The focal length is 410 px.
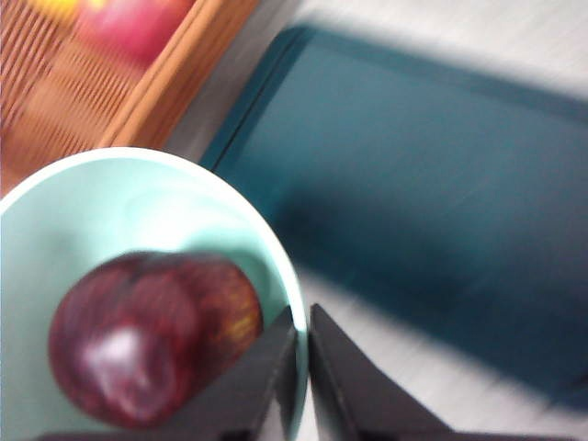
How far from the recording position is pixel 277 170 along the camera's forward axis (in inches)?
10.81

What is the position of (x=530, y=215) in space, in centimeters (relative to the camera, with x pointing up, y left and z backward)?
(0.2, -12.4, -22.6)

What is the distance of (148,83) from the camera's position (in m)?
0.244

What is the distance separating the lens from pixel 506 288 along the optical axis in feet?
0.714

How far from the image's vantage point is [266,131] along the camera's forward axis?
28.6cm

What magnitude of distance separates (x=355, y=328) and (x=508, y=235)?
98 millimetres

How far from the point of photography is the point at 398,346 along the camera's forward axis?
22.5 cm

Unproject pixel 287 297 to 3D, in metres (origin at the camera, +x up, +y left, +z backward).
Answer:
(-0.024, 0.004, -0.126)

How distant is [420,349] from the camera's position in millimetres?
222

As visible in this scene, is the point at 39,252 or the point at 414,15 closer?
the point at 39,252

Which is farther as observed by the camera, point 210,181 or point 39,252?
point 39,252

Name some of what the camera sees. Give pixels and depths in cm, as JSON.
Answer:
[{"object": "plum", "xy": [152, 335], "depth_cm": 10.9}]

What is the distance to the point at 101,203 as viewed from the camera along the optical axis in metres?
0.145

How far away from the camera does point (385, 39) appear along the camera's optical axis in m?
0.284

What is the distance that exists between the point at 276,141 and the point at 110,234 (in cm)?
14.9

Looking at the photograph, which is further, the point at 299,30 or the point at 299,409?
the point at 299,30

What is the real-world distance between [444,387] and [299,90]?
0.206 meters

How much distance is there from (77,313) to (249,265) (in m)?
0.056
